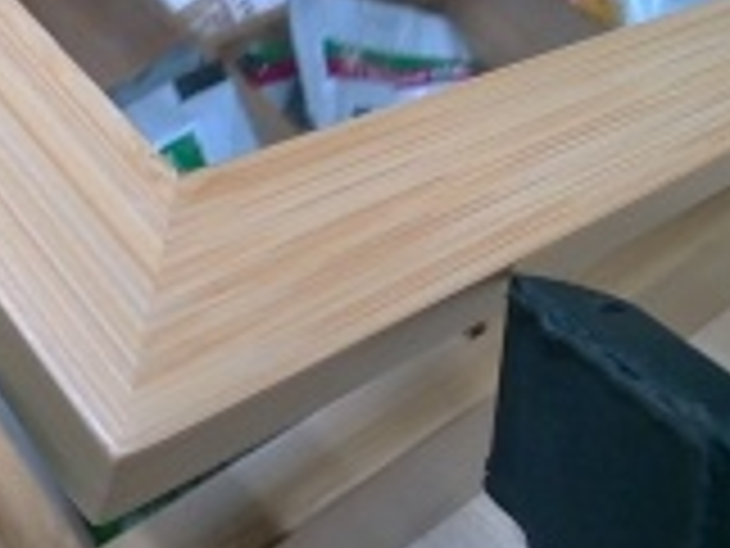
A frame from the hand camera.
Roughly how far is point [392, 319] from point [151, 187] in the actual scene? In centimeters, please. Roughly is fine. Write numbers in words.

three centimetres

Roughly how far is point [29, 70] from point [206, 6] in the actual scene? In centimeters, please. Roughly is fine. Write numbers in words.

eleven centimetres

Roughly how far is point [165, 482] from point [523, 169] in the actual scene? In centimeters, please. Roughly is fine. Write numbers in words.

six centimetres

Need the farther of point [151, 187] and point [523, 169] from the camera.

point [523, 169]

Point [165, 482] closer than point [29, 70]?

yes

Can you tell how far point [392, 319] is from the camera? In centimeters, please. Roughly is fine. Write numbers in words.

ten centimetres

